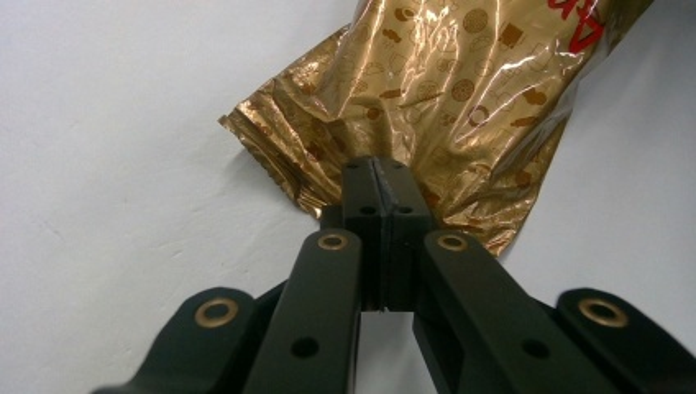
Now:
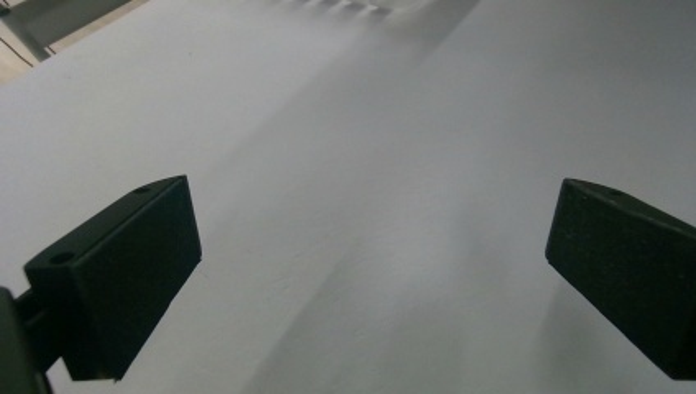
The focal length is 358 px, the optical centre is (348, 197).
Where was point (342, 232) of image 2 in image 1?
[253, 183]
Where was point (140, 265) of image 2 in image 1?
on the gripper
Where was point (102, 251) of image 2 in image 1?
on the gripper
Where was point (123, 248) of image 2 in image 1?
on the gripper
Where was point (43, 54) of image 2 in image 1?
out of view
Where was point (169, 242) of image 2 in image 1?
on the gripper
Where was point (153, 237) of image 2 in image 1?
on the gripper
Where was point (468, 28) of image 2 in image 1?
out of view
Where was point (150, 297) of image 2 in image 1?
on the gripper
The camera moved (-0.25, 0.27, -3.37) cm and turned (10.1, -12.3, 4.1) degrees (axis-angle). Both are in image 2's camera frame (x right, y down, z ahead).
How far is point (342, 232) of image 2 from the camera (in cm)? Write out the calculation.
Match in image 1: (253, 183)
Lens distortion: small
Without the rotation = (253, 183) rotated by (-10.1, 12.3, -4.1) degrees = (333, 250)
Disparity in y = 250 − 232 = 18 px
Pixels from centre = 250 − 197 = 53 px
Depth = (focal length × move down − pixels from centre × move ahead) / disparity = (358 × 0.27 − 53 × (-3.37)) / 18 = (96.66 − (-178.61)) / 18 = 275.27 / 18 = 15.3 cm
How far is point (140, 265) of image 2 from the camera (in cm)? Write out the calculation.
Match in image 1: it moves with the camera, so can't triangulate
Depth by eye ≈ 6.7 cm
